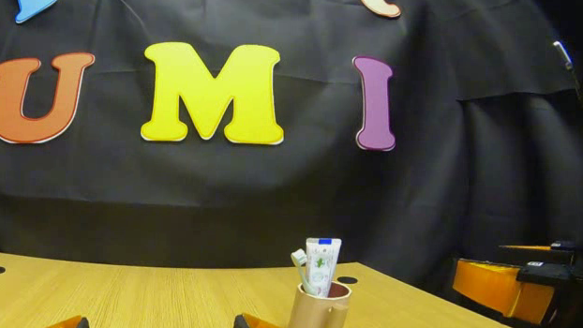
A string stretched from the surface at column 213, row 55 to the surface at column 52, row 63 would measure 36 centimeters.
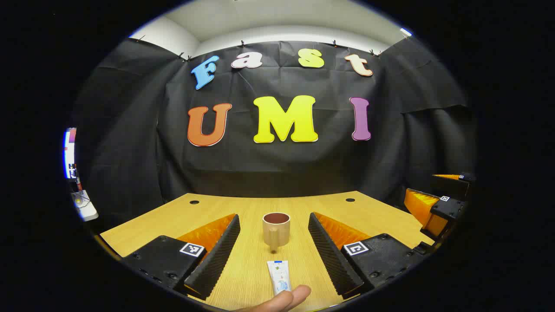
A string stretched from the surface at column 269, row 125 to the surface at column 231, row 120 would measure 21 centimeters.
